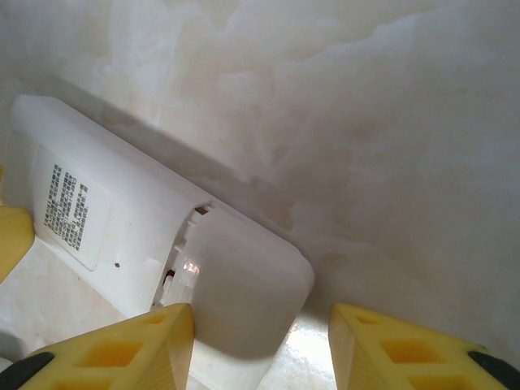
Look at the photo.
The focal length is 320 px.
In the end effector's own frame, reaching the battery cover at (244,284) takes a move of 0.005 meters to the left, 0.013 meters up and 0.000 meters back.
